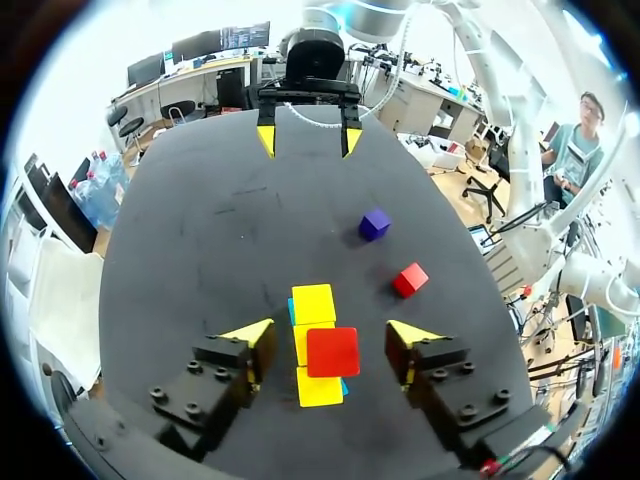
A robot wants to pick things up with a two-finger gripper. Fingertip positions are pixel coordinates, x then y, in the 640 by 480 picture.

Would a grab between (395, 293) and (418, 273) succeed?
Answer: Yes

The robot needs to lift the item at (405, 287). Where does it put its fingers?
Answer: [[391, 268], [422, 296]]

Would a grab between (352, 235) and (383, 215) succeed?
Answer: Yes

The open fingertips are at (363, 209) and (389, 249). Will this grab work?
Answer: Yes

